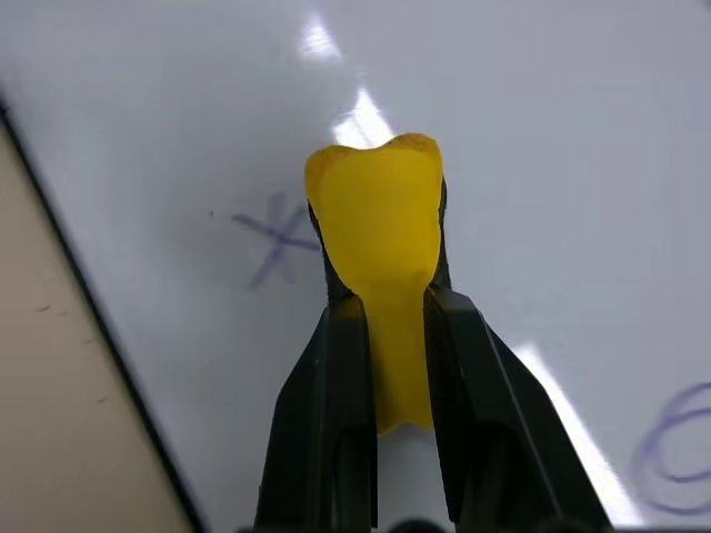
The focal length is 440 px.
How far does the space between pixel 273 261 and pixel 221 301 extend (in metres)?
0.024

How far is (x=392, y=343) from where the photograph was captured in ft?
0.312

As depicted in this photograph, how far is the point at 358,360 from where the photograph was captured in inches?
2.78

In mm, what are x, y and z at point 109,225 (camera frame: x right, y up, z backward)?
(-90, 15, -162)

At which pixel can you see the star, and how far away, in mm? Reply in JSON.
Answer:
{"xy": [273, 238], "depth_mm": 157}

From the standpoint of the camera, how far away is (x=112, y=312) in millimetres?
157

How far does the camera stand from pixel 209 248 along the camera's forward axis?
0.159 meters

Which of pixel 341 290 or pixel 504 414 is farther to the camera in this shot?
pixel 341 290

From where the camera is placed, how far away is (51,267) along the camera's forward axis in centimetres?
15.2

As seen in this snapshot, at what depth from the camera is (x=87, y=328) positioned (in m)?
0.150

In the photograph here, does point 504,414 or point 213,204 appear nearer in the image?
point 504,414

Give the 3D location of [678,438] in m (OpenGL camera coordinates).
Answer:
(0.113, -0.059, -0.149)

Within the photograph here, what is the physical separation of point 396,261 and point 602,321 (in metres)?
0.099

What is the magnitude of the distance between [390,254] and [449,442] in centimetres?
4.3

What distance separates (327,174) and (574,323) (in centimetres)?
10.6

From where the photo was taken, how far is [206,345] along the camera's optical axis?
15.5 cm

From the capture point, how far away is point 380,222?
103mm

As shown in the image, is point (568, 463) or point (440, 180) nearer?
point (568, 463)
